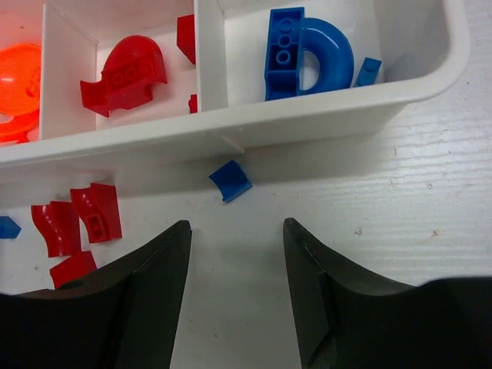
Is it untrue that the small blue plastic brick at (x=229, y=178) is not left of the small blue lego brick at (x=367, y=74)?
yes
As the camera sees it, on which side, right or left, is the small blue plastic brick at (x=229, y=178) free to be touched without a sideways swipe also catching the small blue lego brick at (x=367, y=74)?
left
